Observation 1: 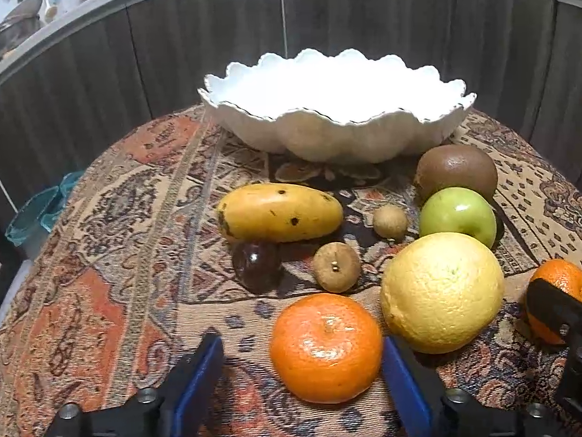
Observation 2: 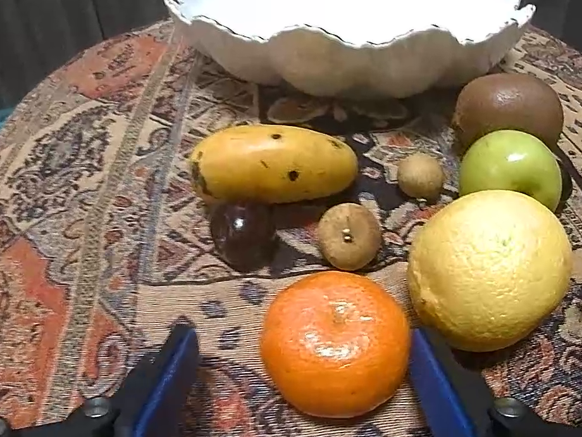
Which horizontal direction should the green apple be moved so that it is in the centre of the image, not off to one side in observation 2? left
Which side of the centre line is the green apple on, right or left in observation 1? right
